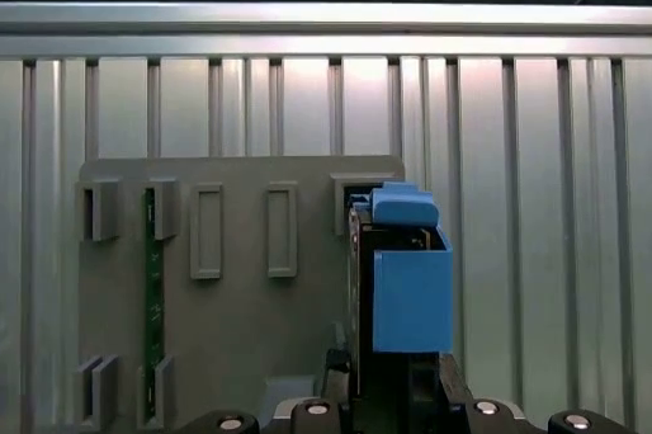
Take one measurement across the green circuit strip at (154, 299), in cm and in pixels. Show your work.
Actual size ~ 13.2 cm
Edges: (154, 190), (154, 415)
Size in pixels = 415 - 190 = 225 px
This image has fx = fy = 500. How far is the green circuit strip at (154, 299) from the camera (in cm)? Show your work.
Distance from the camera = focal length * actual size / size in pixels = 500 * 13.2 / 225 = 29.3 cm
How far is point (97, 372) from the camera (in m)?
0.288
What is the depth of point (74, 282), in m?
0.315
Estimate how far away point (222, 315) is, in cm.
31.6
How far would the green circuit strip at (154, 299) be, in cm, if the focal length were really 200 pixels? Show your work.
Distance from the camera = focal length * actual size / size in pixels = 200 * 13.2 / 225 = 11.7 cm
